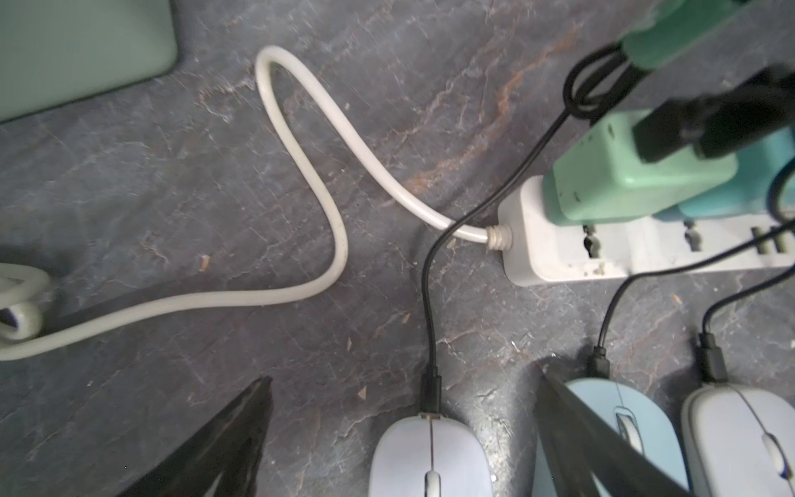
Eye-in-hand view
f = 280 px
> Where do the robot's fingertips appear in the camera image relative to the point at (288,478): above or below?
above
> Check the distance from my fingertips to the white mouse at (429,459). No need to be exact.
5 centimeters
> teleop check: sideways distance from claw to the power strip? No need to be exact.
right: 7 centimeters
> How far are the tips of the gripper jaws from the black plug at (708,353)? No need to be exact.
17 centimeters
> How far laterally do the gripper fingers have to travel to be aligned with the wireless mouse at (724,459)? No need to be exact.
right: 15 centimeters
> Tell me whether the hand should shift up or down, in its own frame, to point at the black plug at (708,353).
down
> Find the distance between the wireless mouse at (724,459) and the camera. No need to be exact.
12 centimeters
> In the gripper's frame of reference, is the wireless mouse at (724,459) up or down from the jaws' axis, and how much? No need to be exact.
down: 5 centimeters
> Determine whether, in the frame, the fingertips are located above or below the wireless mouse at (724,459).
above
